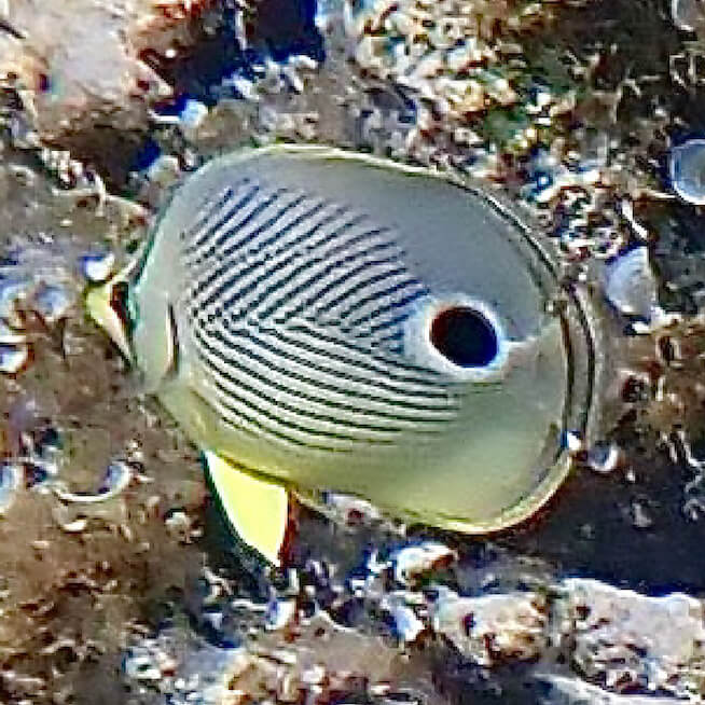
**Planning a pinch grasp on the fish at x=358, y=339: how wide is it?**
Something like 84mm.

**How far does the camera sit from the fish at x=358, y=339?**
I'd estimate 453mm.

